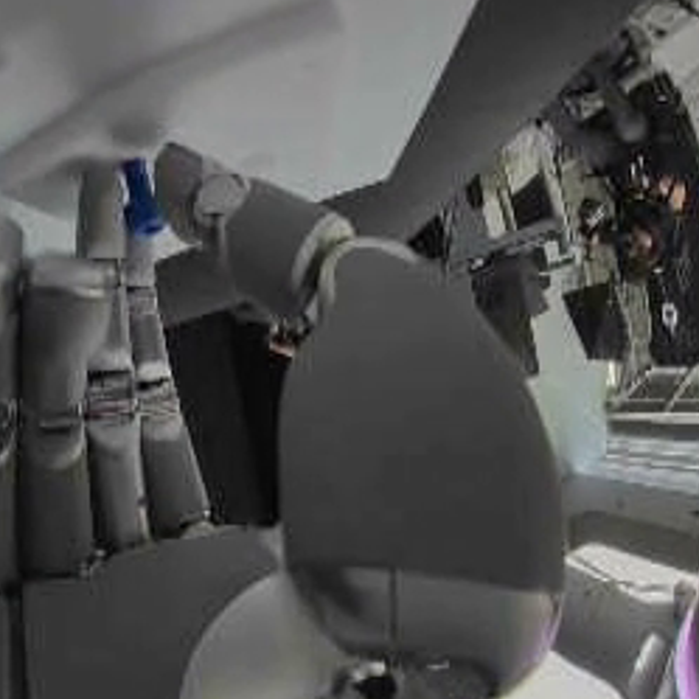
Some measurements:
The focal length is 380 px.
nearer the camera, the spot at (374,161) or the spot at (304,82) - the spot at (304,82)
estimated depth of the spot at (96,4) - 5.0 cm
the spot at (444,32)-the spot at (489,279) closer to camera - the spot at (444,32)
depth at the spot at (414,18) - 10.1 cm
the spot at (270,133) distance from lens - 13.0 cm
